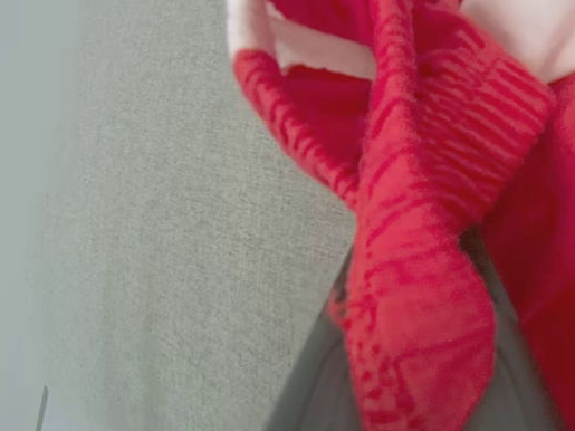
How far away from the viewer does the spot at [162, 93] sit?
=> About 13.5 in from the camera.
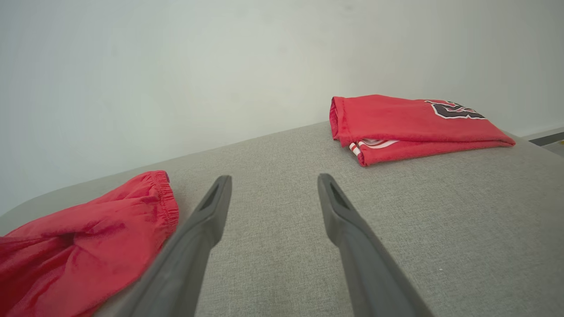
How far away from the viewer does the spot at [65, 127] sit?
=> About 23.0 in from the camera.
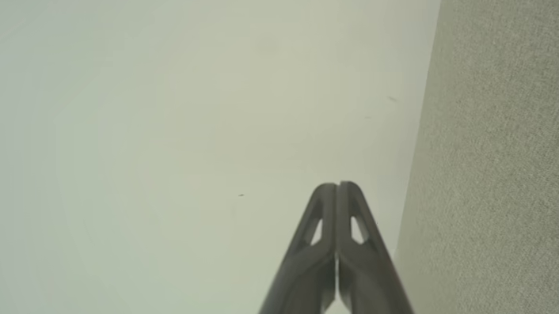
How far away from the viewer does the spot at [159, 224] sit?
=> About 25.0 in from the camera.
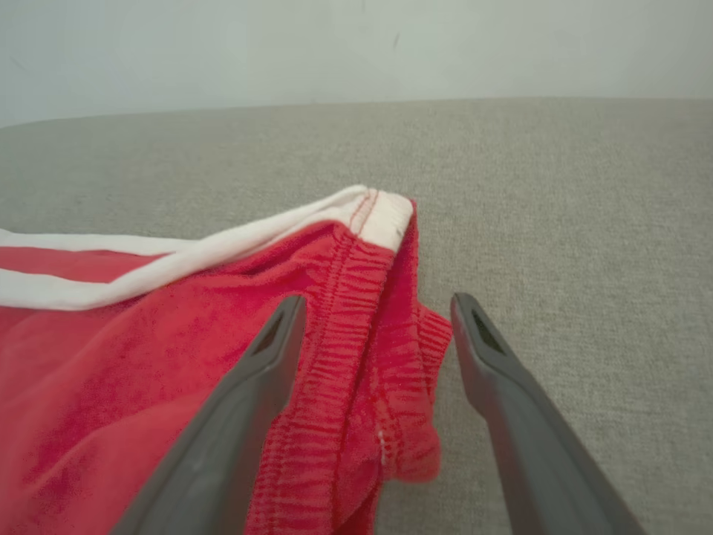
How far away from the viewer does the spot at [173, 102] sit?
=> About 21.9 in from the camera.
